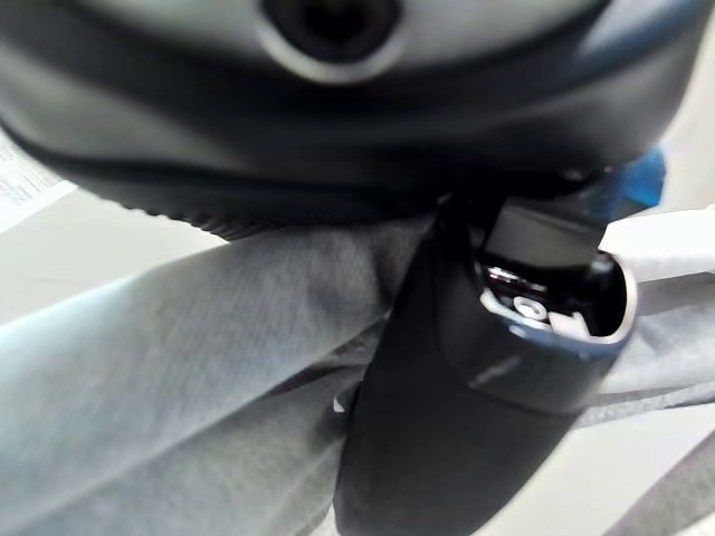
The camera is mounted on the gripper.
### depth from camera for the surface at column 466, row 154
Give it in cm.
6.1cm

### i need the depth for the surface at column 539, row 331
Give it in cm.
6.0cm

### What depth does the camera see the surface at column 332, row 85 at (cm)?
5.0cm

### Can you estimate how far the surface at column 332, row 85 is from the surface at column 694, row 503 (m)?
0.229m

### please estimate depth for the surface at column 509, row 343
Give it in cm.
6.1cm

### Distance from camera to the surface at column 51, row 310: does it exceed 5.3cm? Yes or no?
yes

